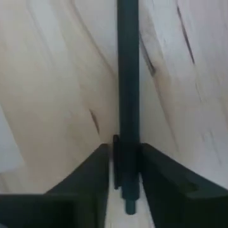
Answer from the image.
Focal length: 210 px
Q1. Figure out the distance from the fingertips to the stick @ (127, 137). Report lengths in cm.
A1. Approximately 2.0 cm.

